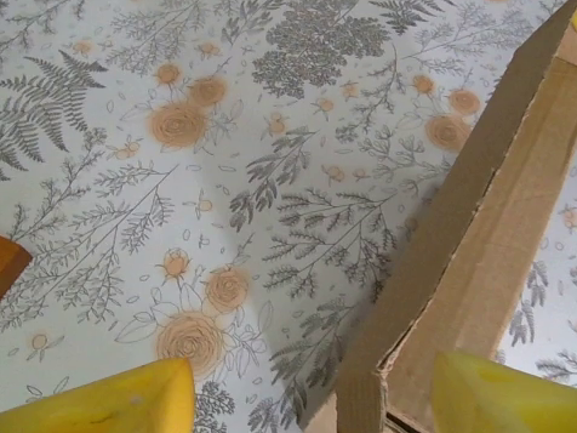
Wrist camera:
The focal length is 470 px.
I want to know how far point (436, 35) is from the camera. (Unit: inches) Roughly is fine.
17 in
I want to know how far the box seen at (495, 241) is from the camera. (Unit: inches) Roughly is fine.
7 in
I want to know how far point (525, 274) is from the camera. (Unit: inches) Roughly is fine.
7 in
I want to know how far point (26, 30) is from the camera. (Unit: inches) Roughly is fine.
16 in
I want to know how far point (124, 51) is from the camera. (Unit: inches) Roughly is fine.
16 in
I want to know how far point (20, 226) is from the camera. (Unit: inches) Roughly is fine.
13 in
